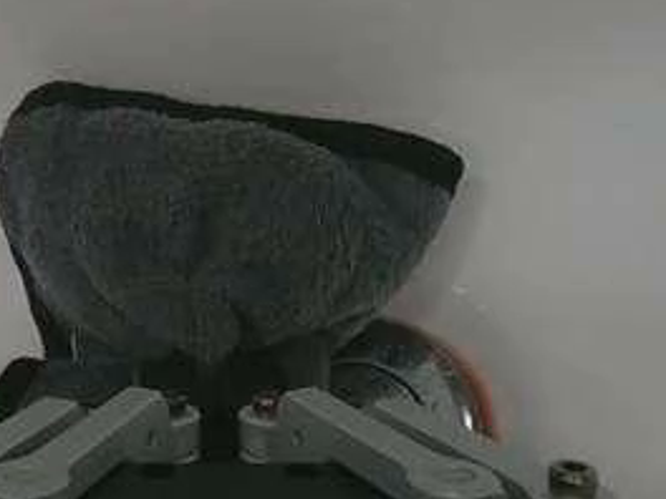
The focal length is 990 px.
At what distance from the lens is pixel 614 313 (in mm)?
232

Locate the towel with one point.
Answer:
(223,215)

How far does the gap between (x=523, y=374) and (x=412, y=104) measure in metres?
0.066

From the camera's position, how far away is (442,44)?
0.224m

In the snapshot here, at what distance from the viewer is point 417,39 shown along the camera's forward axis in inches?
8.81

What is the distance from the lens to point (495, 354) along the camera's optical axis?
238 millimetres

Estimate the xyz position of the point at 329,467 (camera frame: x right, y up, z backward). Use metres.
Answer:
(-0.001, -0.030, -0.141)

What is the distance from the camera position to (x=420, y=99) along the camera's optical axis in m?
0.232

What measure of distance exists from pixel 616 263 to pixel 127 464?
134 mm

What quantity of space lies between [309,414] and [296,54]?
106 millimetres

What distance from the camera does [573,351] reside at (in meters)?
0.233

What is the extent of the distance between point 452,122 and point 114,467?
128mm

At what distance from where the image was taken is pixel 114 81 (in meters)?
0.231

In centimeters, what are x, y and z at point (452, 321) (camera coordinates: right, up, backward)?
(2.7, -1.6, -24.0)

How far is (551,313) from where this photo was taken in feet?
0.770
